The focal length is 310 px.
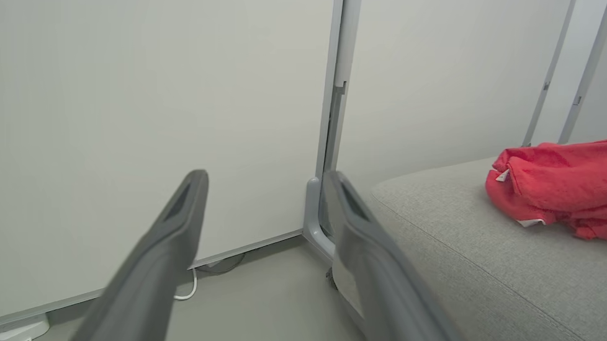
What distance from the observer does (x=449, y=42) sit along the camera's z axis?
3.038ft

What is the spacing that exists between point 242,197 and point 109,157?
31.4 centimetres

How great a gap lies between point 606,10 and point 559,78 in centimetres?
27.4

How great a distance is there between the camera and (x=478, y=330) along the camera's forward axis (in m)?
0.398

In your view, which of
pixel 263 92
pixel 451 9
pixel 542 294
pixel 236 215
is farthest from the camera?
pixel 451 9

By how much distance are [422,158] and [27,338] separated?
46.73 inches

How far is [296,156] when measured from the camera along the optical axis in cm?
79.4

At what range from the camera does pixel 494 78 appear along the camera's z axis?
1.129 meters

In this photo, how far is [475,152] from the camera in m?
1.262

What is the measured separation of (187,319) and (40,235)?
355 mm

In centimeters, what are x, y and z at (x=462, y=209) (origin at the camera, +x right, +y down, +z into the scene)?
(25.4, 6.2, 51.1)

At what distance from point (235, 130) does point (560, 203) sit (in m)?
0.564

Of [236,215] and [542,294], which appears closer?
[542,294]

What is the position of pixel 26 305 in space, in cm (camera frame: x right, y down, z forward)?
(-56.3, 27.9, 56.0)

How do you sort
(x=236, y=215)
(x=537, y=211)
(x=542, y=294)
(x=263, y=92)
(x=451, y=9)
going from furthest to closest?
(x=451, y=9), (x=236, y=215), (x=263, y=92), (x=537, y=211), (x=542, y=294)

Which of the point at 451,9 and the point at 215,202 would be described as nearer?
the point at 215,202

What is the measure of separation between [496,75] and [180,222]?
132.4cm

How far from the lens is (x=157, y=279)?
6.5 cm

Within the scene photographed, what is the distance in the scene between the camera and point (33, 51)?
42.3cm

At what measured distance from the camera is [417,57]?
2.890ft

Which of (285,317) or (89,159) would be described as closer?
(89,159)

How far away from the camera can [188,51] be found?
551 millimetres

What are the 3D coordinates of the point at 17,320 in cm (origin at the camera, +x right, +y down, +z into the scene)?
(-58.9, 31.2, 56.2)
